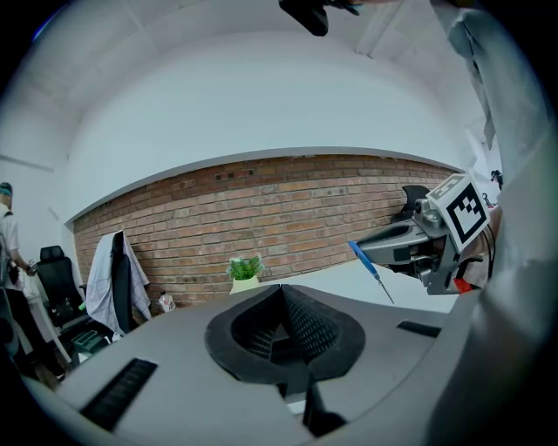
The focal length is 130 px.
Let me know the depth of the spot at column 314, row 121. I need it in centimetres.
63.8
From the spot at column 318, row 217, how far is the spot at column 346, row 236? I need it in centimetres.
22.8
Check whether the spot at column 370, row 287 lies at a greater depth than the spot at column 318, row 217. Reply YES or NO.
NO
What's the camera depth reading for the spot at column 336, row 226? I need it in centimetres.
77.6
